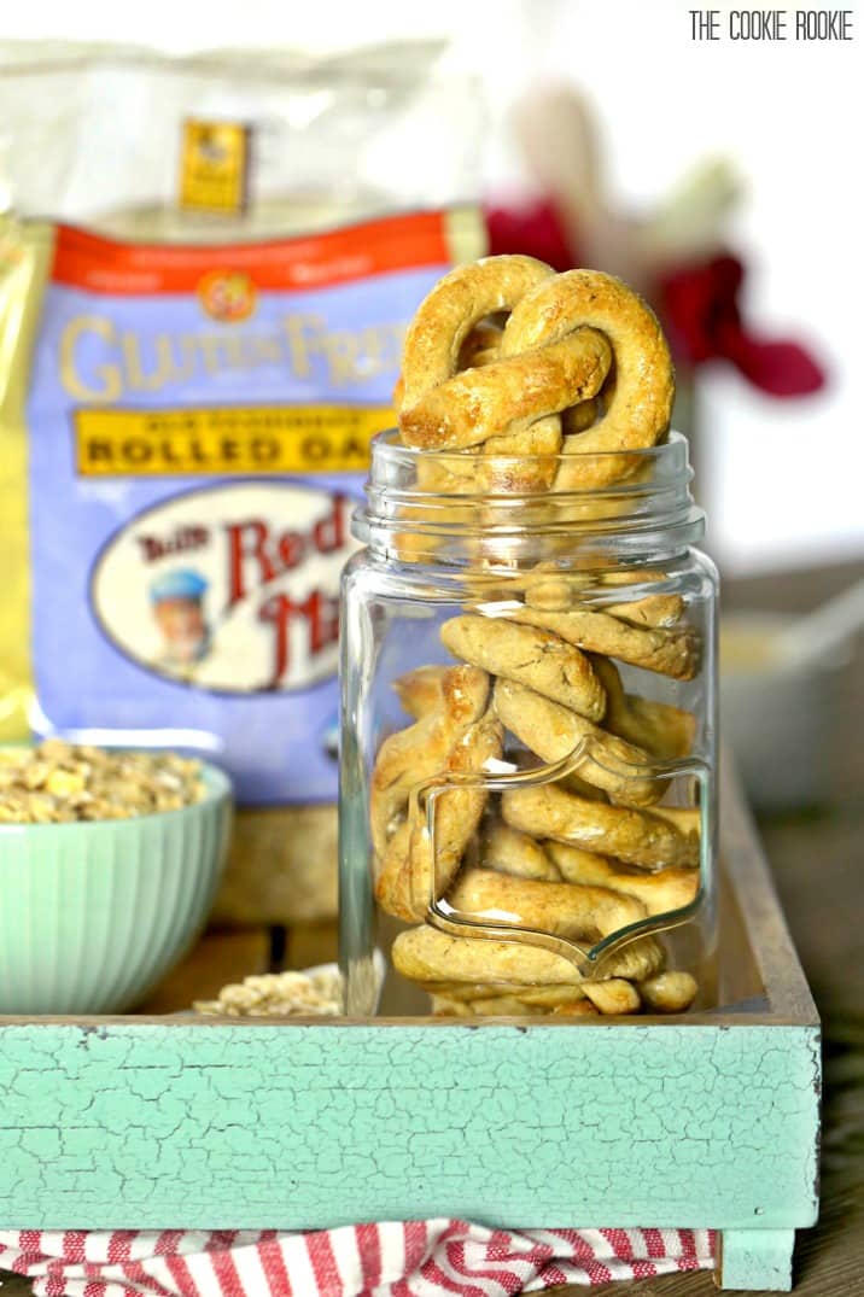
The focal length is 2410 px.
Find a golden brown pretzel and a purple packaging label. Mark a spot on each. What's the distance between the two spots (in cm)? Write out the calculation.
Golden brown pretzel: pixel (507, 962), depth ≈ 61.1 cm
Purple packaging label: pixel (203, 518), depth ≈ 80.7 cm
Difference across the image ≈ 15.6 cm
Depth difference = 80.7 − 61.1 = 19.6 cm
Straight-line distance = √(difference across the image² + depth difference²) = √(15.6² + 19.6²) = 25.1 cm
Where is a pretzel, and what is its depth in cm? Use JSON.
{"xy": [535, 361], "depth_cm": 59.4}
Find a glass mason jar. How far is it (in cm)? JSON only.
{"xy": [527, 738], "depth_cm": 60.9}
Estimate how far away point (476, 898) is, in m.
0.612
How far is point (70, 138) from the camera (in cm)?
80.4
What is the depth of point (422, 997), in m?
0.650
